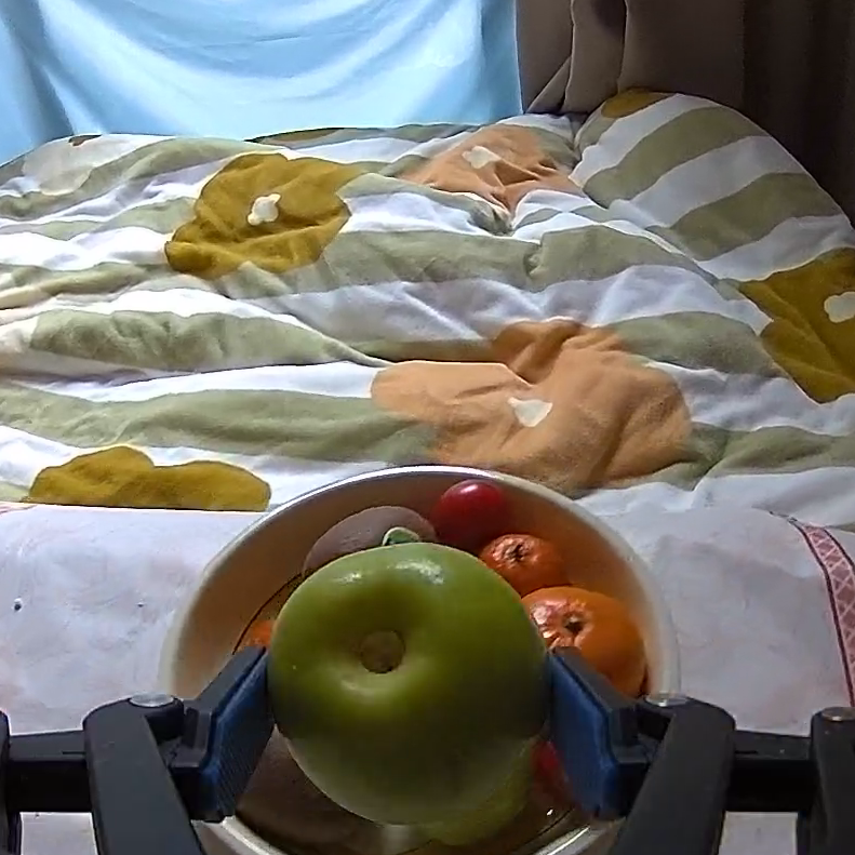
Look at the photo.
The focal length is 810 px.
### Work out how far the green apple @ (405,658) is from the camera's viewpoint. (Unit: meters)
Approximately 0.121 meters

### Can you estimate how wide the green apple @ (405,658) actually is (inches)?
Approximately 1.7 inches

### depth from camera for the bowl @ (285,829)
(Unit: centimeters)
Approximately 25.5 centimeters

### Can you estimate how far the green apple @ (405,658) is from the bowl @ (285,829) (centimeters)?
Approximately 16.9 centimeters

